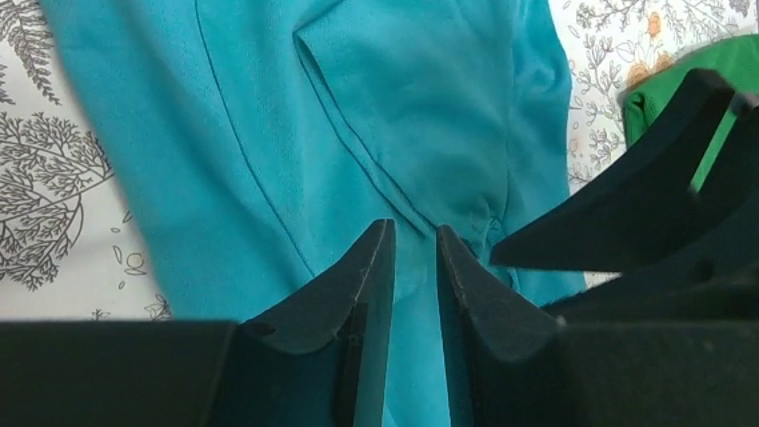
Please say distance from gripper finger tip until the teal cloth near (298, 72). Report lengths in inches. roughly 4 in
